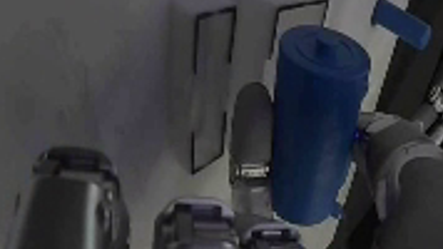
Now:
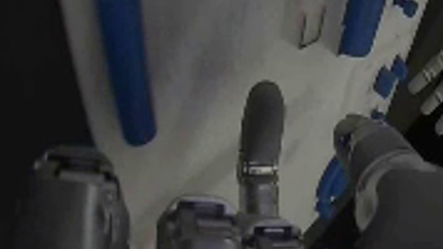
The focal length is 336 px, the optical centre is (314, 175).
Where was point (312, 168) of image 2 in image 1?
out of view
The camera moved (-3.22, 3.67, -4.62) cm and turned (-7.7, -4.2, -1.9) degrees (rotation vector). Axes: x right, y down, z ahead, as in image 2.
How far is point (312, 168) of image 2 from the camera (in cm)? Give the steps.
Match in image 1: out of view, so can't triangulate
Depth by eye ≈ 33.0 cm
